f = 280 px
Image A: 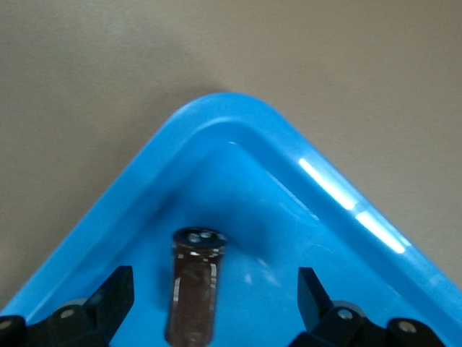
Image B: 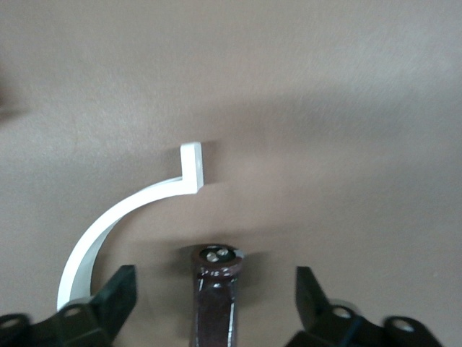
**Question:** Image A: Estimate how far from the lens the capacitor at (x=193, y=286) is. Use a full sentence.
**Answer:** From the lens, the capacitor at (x=193, y=286) is about 14.4 cm away.

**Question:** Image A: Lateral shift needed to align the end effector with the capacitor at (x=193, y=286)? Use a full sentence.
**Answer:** Taken left-right from the claw, the capacitor at (x=193, y=286) is located 1.0 cm left.

